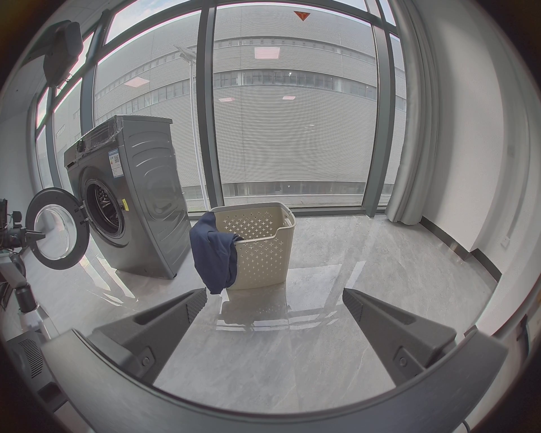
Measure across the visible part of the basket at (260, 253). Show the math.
True span ≈ 41.5 cm
Edge pixels: (251, 204), (266, 285)
Span in the image = sqrt((266 - 251)^2 + (285 - 204)^2) = 82 px
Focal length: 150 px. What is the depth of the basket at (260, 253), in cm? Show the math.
Distance from the camera = focal length * true span / span in the image = 150 * 41.5 / 82 = 75.9 cm
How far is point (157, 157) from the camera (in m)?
0.582
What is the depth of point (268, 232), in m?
0.816
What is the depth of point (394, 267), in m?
0.734
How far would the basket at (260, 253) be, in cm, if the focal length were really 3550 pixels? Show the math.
Distance from the camera = focal length * true span / span in the image = 3550 * 41.5 / 82 = 1796.6 cm
